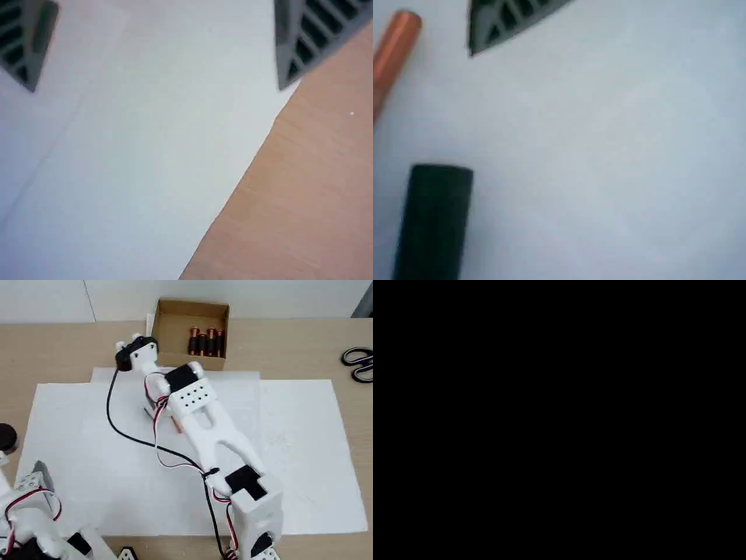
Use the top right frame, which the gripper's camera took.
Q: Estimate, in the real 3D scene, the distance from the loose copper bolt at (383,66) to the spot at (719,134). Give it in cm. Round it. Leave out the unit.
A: 24
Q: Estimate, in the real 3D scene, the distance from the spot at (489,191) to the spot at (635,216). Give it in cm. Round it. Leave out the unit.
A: 11
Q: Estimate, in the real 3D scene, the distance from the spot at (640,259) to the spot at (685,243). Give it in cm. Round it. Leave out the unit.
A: 4
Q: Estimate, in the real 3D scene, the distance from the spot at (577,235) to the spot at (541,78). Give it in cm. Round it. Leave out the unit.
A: 12
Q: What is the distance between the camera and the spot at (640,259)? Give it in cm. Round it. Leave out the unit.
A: 22
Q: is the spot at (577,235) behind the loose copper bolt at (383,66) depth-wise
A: yes
